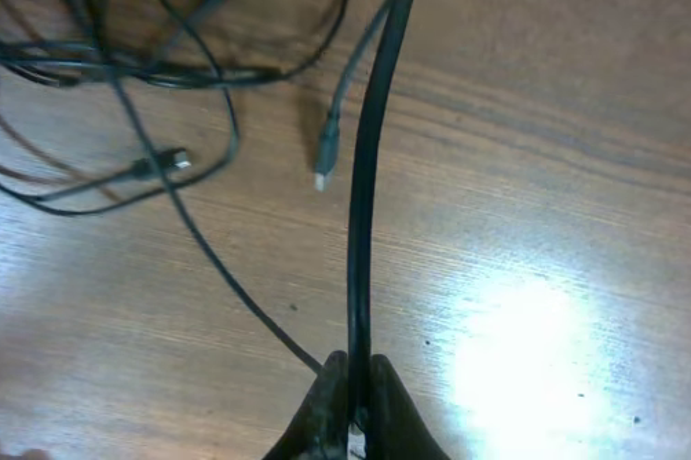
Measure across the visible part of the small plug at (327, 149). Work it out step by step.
True size: about 4.6 cm
Endpoints: (321, 190), (334, 112)
Size in the image = sqrt((334 - 321)^2 + (190 - 112)^2) = 79 px
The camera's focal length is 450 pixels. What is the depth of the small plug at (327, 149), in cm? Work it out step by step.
Distance = focal length * true size / size in the image = 450 * 4.6 / 79 = 26.2 cm
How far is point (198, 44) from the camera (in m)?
0.24
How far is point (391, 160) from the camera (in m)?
0.26
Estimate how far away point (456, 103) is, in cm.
24.9
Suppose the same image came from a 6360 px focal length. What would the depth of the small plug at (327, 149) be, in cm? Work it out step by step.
Distance = focal length * true size / size in the image = 6360 * 4.6 / 79 = 370.3 cm
